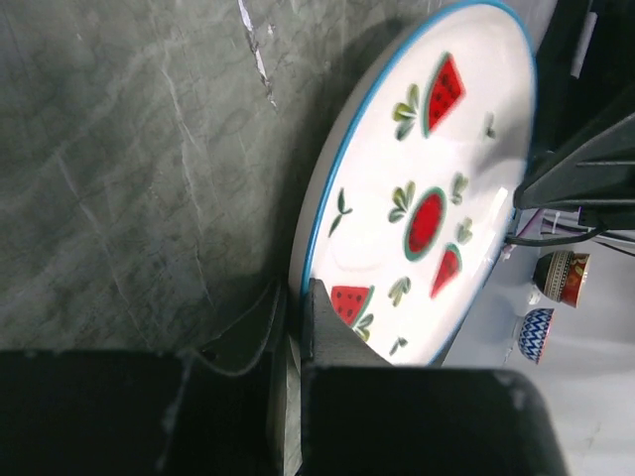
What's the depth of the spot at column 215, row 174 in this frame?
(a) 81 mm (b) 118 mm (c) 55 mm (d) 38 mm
b

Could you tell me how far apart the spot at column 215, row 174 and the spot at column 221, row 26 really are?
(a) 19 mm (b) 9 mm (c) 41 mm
c

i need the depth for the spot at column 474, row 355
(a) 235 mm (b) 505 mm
b

